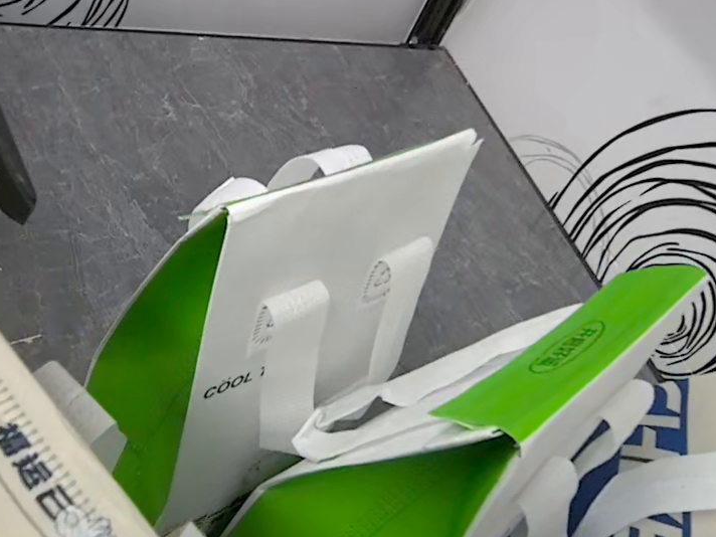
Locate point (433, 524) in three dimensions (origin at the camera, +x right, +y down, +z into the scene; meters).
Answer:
(0.027, 0.095, 0.278)

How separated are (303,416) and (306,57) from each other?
21.05 inches

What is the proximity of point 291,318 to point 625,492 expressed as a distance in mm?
186

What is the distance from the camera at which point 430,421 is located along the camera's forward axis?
231mm

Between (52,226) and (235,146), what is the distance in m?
0.20

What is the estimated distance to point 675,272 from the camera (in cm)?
27.1

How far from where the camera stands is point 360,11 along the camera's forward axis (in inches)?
33.67

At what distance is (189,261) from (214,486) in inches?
5.28

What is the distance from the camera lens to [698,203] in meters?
0.69

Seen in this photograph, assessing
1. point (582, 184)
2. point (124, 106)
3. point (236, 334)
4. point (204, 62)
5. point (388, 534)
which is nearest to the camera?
point (236, 334)

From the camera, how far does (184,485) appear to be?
0.30m

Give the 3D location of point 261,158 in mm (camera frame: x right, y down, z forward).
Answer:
(-95, -96, 627)

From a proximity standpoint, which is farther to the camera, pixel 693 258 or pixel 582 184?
pixel 582 184

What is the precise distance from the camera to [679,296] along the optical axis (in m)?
0.26

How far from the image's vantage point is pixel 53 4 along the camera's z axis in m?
0.67

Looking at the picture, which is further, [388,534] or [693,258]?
[693,258]

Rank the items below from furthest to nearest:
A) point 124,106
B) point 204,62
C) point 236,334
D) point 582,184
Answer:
1. point 582,184
2. point 204,62
3. point 124,106
4. point 236,334

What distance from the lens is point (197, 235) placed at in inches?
8.77

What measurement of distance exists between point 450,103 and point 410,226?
57.0 centimetres

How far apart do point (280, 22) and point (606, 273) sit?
448 millimetres

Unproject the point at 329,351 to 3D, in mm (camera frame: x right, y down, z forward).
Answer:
(-15, 32, 283)

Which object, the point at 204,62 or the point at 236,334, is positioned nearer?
the point at 236,334

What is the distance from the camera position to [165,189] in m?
0.56
